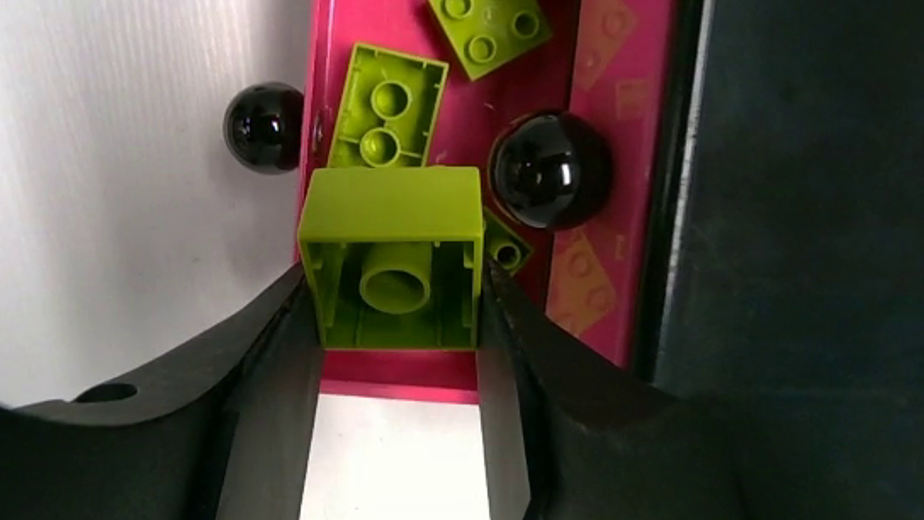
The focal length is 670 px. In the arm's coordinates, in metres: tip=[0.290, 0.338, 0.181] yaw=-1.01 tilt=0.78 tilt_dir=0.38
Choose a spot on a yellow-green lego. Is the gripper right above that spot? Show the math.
Yellow-green lego: pixel (488, 12)
Going straight down, the gripper lands at: (402, 271)
Error right in the picture ≈ 0.038 m
Error up in the picture ≈ 0.068 m
Picture right, in the arm's axes = (cos(yaw), sin(yaw)) = (cos(-1.01), sin(-1.01)) = (0.532, -0.847)
Picture up, in the arm's axes = (-sin(yaw), cos(yaw)) = (0.847, 0.532)
Move = error right × picture right + error up × picture up = 0.038 × (0.532, -0.847) + 0.068 × (0.847, 0.532) = (0.078, 0.004) m
Target = tip + move = (0.290, 0.338) + (0.078, 0.004) = (0.368, 0.342) m
Distance to move = √(0.078² + 0.004²) = 0.078 m
Lined up (within 0.02 m)? 0.078 ≥ 0.02, so no
